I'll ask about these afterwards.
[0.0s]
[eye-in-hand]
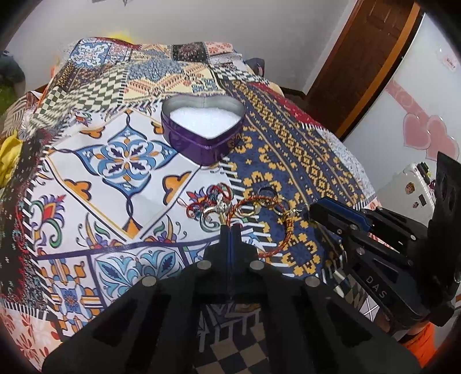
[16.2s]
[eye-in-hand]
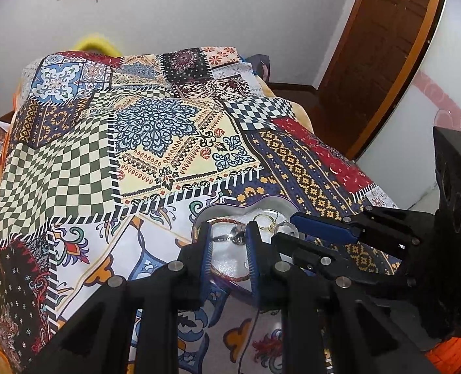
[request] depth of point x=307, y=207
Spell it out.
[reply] Two hundred twenty-five millimetres
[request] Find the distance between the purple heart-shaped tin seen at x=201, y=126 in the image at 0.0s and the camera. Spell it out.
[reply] One hundred seventy-nine millimetres
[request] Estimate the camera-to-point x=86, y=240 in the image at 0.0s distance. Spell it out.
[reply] Eighty-four millimetres
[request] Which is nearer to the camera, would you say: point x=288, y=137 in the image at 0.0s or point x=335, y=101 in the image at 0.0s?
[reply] Point x=288, y=137 in the image at 0.0s
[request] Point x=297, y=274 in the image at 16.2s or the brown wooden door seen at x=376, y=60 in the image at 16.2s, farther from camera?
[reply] The brown wooden door seen at x=376, y=60 in the image at 16.2s
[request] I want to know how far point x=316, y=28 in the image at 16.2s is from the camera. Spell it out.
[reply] One thousand two hundred seventy-one millimetres
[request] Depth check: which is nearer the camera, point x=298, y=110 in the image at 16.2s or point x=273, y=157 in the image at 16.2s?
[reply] Point x=273, y=157 in the image at 16.2s
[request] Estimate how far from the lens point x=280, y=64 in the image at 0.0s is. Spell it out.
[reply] One thousand five hundred twenty millimetres
